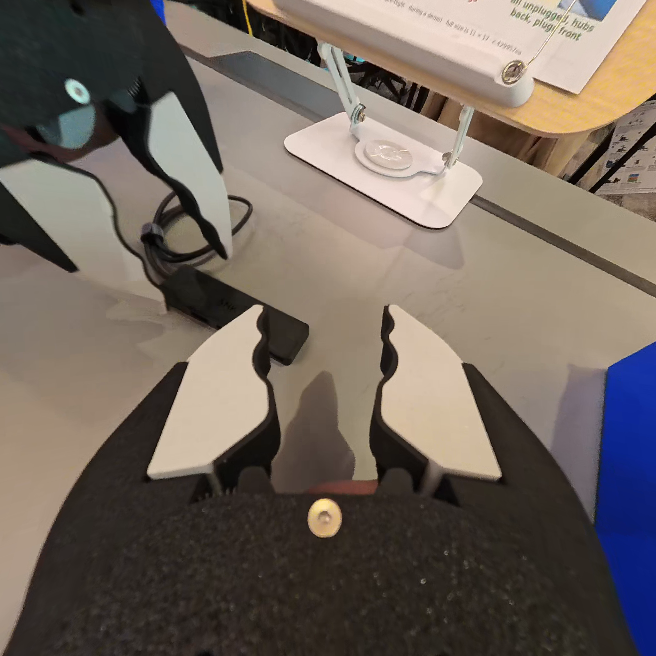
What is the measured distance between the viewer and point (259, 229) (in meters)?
0.254

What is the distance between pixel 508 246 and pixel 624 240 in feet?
0.583

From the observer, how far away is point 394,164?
33.2 cm

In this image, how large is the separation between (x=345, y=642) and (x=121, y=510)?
0.046m

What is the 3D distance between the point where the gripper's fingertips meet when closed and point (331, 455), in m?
0.086

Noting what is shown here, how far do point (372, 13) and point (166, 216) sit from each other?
21.2 centimetres

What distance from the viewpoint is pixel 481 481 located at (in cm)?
5.9

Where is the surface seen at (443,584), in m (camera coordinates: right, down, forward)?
(0.018, 0.039, 0.042)

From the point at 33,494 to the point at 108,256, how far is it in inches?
4.71

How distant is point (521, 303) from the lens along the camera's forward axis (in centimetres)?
25.5

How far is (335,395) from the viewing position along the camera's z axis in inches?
7.13

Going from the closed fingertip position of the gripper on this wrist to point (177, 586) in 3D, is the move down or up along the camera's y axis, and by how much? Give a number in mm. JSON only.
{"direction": "down", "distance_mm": 49}

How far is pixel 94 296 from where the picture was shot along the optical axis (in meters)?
0.193

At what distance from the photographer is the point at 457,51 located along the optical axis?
0.573 feet

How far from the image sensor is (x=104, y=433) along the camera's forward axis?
0.491 ft

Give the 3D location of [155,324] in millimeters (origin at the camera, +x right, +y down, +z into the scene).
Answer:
(-118, -2, 189)

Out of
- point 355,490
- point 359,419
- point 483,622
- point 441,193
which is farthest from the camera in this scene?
point 441,193

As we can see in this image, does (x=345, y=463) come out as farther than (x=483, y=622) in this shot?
Yes

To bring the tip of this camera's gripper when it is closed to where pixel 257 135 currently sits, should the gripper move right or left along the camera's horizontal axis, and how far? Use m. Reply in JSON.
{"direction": "left", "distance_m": 0.087}

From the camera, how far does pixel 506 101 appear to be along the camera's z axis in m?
0.182

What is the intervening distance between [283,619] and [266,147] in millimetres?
394

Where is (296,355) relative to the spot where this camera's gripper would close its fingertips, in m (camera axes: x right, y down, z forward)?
(-0.021, 0.028, 0.042)

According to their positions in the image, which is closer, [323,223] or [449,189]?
[323,223]

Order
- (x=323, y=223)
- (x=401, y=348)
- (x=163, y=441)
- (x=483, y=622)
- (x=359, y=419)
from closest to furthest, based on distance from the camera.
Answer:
(x=483, y=622) → (x=163, y=441) → (x=401, y=348) → (x=359, y=419) → (x=323, y=223)

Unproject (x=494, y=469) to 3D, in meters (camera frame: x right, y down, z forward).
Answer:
(0.037, 0.031, 0.061)

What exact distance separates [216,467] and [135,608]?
0.024 meters

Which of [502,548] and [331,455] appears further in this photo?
[331,455]
